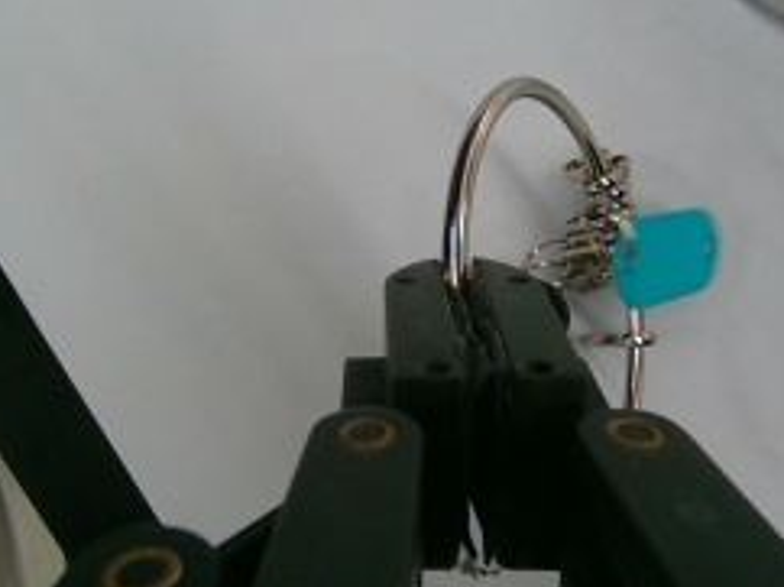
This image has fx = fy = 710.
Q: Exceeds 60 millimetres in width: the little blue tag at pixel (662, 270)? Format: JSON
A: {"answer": false}
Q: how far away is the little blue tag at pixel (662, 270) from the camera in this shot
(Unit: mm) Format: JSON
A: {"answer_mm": 182}
